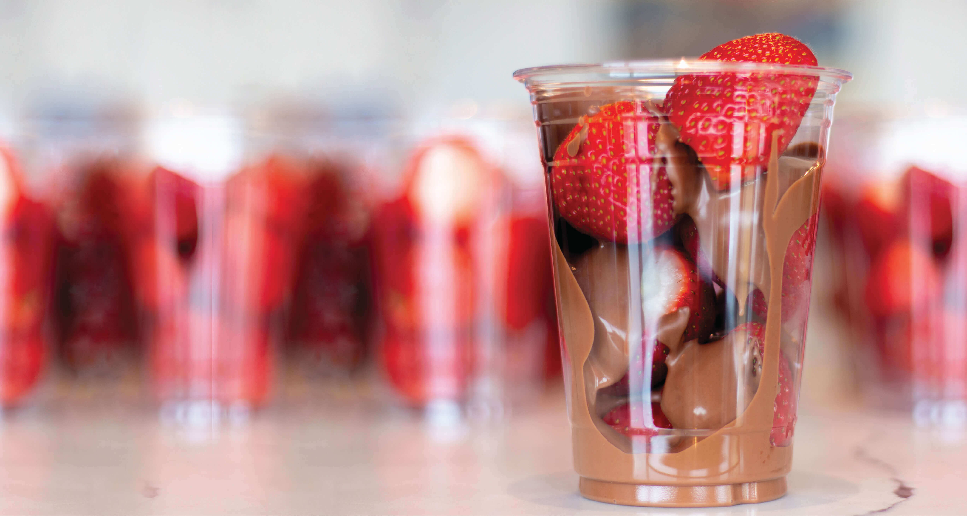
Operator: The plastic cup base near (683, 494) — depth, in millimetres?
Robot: ~391 millimetres
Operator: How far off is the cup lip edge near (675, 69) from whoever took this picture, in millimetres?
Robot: ~376 millimetres
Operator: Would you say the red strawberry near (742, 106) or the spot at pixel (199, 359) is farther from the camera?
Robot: the spot at pixel (199, 359)
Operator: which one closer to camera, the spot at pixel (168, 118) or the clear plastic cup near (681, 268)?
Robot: the clear plastic cup near (681, 268)
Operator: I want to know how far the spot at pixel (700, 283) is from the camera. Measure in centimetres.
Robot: ~38.0 centimetres
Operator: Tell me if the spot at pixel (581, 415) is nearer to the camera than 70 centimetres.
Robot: yes
